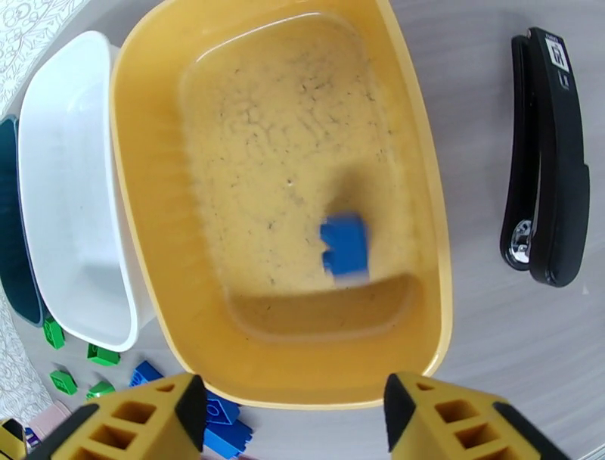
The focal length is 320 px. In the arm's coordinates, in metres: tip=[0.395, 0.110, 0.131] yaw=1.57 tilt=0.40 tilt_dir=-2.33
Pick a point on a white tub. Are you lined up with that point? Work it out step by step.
White tub: at (67, 188)
Going straight down, the gripper lands at: (358, 274)
Gap right in the picture ≈ -0.288 m
Gap up in the picture ≈ 0.061 m
Picture right, in the arm's axes = (cos(yaw), sin(yaw)) = (cos(1.57), sin(1.57)) = (0.001, 1.000)
Picture up, in the arm's axes = (-sin(yaw), cos(yaw)) = (-1.000, 0.001)
Move = gap right * picture right + gap up * picture up = -0.288 * (0.001, 1.000) + 0.061 * (-1.000, 0.001) = (-0.061, -0.288) m
New position = tip + move = (0.395, 0.110) + (-0.061, -0.288) = (0.334, -0.178) m
Distance to move = sqrt((-0.061)^2 + (-0.288)^2) = 0.294 m
Lined up (within 0.02 m)? 0.294 >= 0.02, so no
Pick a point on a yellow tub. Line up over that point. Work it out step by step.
Yellow tub: at (137, 227)
Going straight down, the gripper lands at: (358, 274)
Gap right in the picture ≈ -0.116 m
Gap up in the picture ≈ 0.037 m
Picture right, in the arm's axes = (cos(yaw), sin(yaw)) = (cos(1.57), sin(1.57)) = (0.001, 1.000)
Picture up, in the arm's axes = (-sin(yaw), cos(yaw)) = (-1.000, 0.001)
Move = gap right * picture right + gap up * picture up = -0.116 * (0.001, 1.000) + 0.037 * (-1.000, 0.001) = (-0.037, -0.116) m
New position = tip + move = (0.395, 0.110) + (-0.037, -0.116) = (0.358, -0.006) m
Distance to move = sqrt((-0.037)^2 + (-0.116)^2) = 0.122 m
Lined up to begin with (within 0.02 m)? 0.122 >= 0.02, so no
